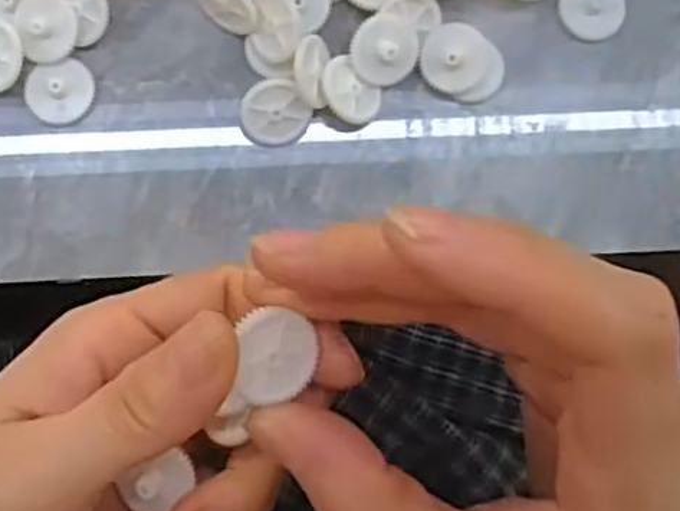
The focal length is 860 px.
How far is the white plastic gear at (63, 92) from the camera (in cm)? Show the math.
Opposite edges: (23, 92), (95, 92)
Physical size ≈ 2.3 cm
Apparent size = 95 − 23 = 72 px
Depth = focal length × physical size / apparent size = 860 × 2.3 / 72 = 27.5 cm
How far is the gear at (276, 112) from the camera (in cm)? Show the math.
Opposite edges: (239, 112), (313, 112)
Physical size ≈ 2.3 cm
Apparent size = 313 − 239 = 74 px
Depth = focal length × physical size / apparent size = 860 × 2.3 / 74 = 26.7 cm
